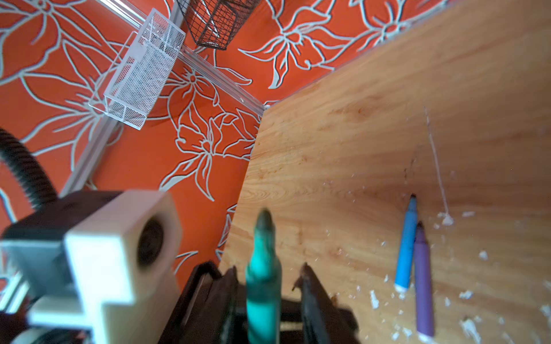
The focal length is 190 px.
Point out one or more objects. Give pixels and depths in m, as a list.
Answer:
- blue pen (406, 247): 0.256 m

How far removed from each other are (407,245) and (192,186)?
588 mm

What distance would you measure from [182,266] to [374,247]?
21.98 inches

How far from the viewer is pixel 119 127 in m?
0.54

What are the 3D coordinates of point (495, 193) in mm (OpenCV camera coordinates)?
(260, 29, 221)

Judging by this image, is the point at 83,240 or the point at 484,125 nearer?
the point at 83,240

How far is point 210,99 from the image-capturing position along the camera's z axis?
716 mm

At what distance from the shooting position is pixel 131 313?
79 mm

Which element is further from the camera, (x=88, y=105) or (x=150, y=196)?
(x=88, y=105)

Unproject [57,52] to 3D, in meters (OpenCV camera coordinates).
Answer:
(-0.527, -0.265, 0.479)

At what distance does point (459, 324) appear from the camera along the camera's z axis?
206 millimetres

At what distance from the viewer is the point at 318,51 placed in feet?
1.76

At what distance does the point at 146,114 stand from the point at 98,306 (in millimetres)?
467

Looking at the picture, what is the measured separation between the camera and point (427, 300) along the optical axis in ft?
0.73

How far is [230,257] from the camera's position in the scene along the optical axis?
58.7cm

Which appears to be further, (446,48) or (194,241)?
(194,241)

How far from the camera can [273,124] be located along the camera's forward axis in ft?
2.30

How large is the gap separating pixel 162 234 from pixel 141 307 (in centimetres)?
3.3
